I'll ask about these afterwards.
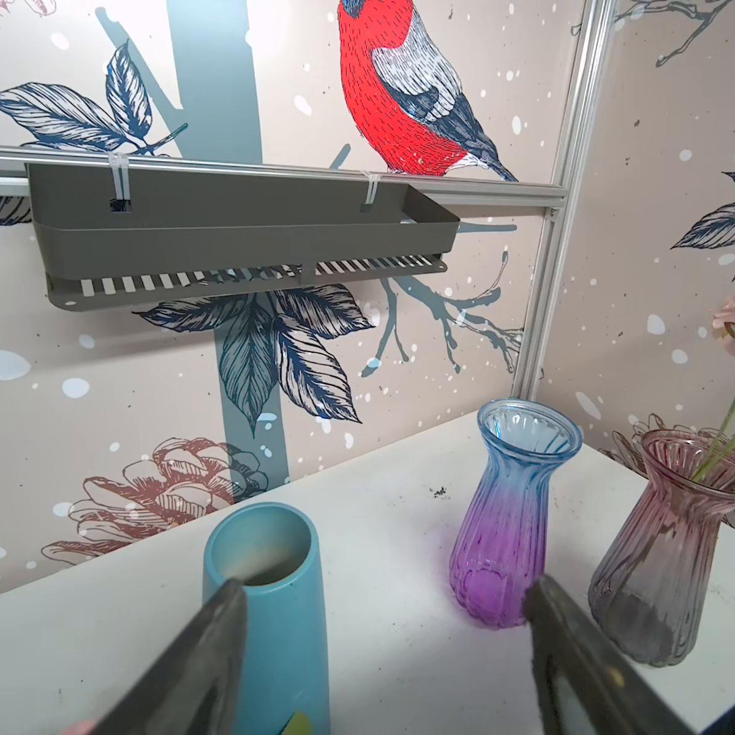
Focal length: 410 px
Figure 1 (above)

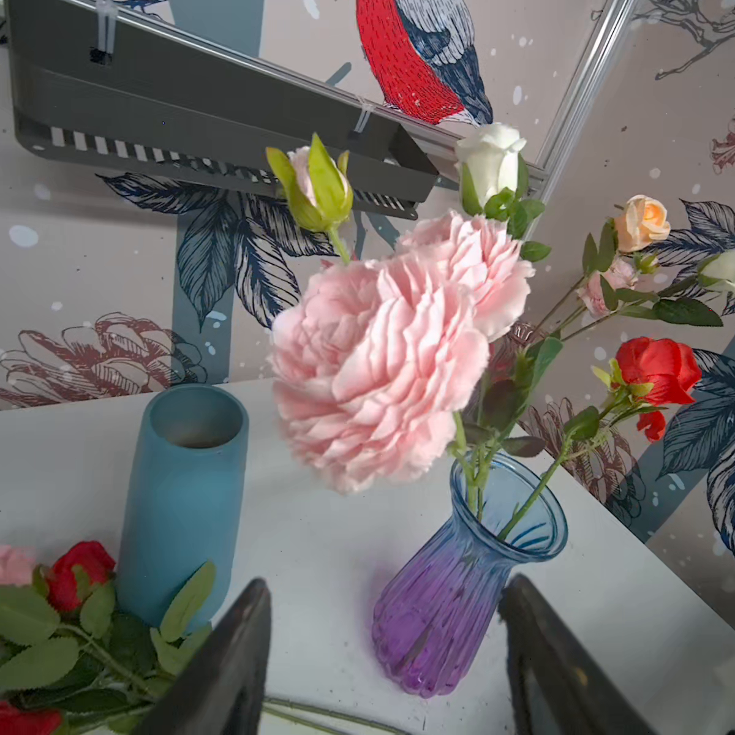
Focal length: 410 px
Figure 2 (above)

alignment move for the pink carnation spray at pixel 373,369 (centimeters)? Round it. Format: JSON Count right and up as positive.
{"right_cm": 0, "up_cm": 3}
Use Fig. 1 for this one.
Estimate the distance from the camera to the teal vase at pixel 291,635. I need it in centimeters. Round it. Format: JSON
{"estimate_cm": 26}
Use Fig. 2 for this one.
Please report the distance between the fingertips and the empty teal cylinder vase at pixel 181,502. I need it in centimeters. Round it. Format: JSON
{"estimate_cm": 25}
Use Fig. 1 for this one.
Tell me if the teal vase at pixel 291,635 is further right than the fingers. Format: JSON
{"estimate": false}
